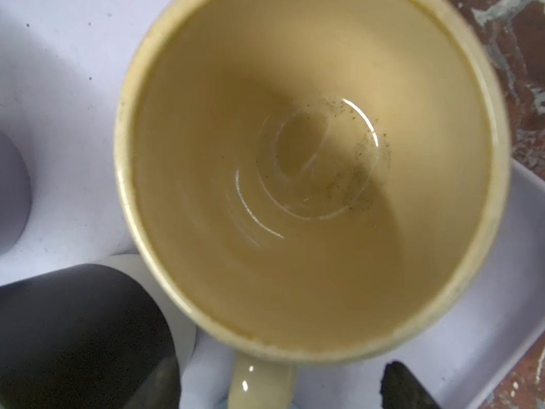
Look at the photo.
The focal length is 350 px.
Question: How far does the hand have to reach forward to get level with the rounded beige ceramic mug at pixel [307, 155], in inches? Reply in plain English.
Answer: Along where the gripper points, the separation between its tips and the rounded beige ceramic mug at pixel [307, 155] is 3 in.

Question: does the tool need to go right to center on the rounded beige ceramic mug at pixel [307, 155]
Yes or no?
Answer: Yes.

